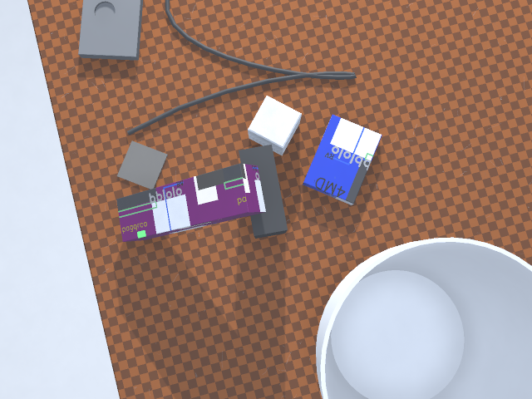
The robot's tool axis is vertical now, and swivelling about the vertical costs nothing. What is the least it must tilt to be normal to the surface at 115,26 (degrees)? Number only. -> 0
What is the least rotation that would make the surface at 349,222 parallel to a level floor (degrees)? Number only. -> 0
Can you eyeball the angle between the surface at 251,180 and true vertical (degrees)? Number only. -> 29
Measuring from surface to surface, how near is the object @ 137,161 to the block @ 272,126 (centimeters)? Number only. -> 11
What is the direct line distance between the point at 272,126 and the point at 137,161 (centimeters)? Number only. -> 18
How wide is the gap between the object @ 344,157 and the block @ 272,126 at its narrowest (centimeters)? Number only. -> 3
